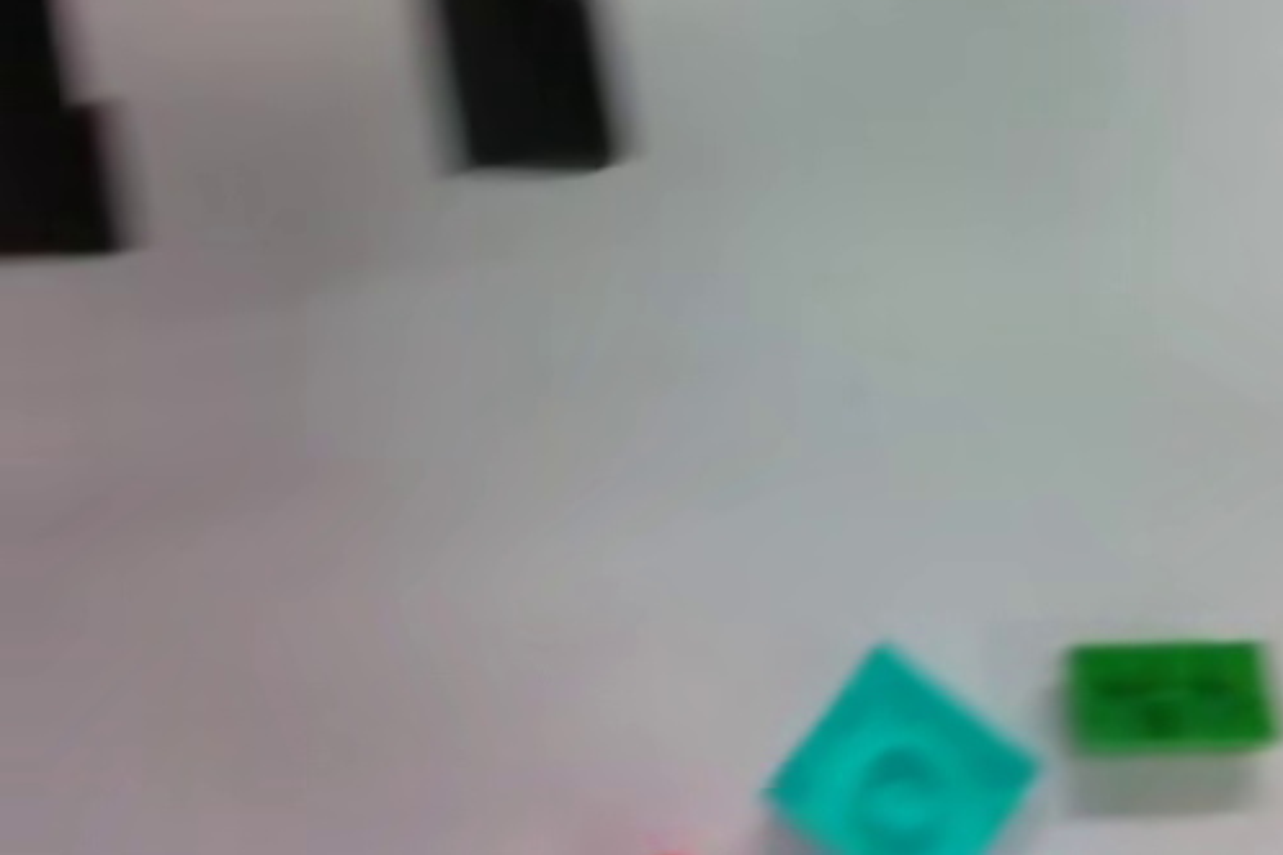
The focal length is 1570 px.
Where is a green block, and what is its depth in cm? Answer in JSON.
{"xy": [1163, 699], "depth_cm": 24.8}
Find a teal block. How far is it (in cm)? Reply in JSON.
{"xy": [897, 781], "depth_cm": 24.6}
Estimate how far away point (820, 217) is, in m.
0.30
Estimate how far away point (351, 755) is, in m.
0.26
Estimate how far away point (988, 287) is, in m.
0.29
